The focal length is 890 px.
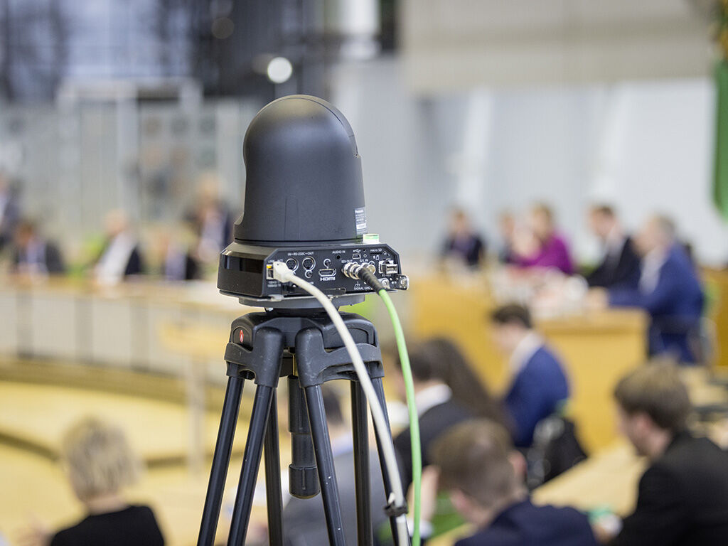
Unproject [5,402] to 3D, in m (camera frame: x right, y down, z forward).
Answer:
(-3.20, 1.16, 7.98)

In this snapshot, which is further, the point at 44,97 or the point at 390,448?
the point at 44,97

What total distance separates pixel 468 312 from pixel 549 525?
506cm

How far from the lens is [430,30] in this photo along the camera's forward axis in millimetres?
10648

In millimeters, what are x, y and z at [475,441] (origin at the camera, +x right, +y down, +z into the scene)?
(340, 514, 2732)

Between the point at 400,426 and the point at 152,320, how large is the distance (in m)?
4.21

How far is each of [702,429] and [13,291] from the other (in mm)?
6753

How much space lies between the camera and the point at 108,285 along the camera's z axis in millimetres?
8414

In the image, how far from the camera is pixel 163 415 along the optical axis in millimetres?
7418

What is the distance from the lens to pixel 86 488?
263cm

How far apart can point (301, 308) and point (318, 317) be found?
0.12 ft

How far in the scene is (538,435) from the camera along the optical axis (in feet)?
14.8

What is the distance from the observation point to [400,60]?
12898 mm

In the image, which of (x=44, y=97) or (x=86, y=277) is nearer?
(x=86, y=277)

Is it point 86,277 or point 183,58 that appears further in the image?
point 183,58

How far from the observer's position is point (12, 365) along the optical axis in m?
8.63

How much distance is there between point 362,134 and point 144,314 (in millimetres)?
6088

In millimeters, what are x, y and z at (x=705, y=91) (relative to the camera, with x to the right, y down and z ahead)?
(4182, -2224, 10938)

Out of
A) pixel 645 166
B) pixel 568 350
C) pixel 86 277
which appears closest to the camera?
pixel 568 350

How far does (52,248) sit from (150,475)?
13.8ft

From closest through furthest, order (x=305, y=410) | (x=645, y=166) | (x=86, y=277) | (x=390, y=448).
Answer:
1. (x=390, y=448)
2. (x=305, y=410)
3. (x=86, y=277)
4. (x=645, y=166)

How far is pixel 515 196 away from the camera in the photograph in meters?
12.6

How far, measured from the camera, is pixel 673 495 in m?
2.74
